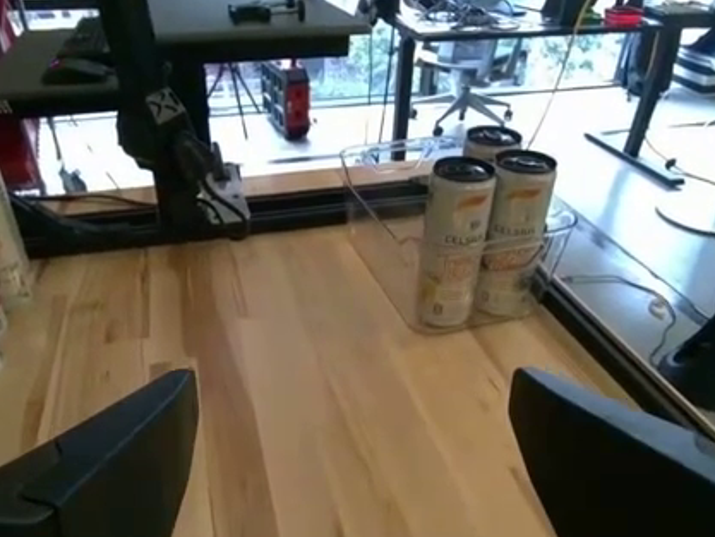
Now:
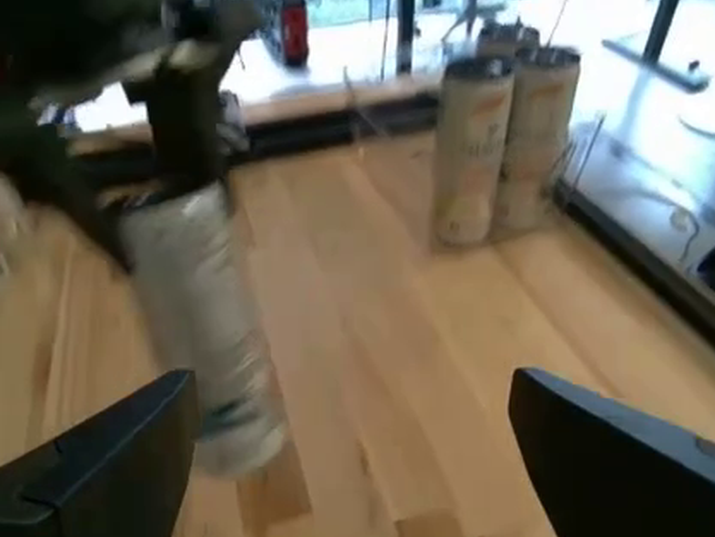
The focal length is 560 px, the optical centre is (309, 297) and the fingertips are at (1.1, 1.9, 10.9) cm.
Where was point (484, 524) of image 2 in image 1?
out of view
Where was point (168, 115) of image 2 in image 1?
[173, 183]
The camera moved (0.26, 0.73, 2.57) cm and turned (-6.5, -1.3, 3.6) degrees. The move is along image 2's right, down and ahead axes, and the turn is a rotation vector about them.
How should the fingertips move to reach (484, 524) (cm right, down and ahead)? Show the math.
Match in image 1: out of view, so can't triangulate
Depth by eye: about 33.2 cm
Right of the camera = (x - centre x) * depth / focal length = (484 - 309) * 33.2 / 560 = 10.4 cm
Down from the camera = (y - centre y) * depth / focal length = (524 - 297) * 33.2 / 560 = 13.5 cm
Offset = (right, down, depth) - fingertips = (10.4, 13.5, 33.2) - (1.1, 1.9, 10.9) = (9.3, 11.6, 22.3) cm
Between the fingers? no
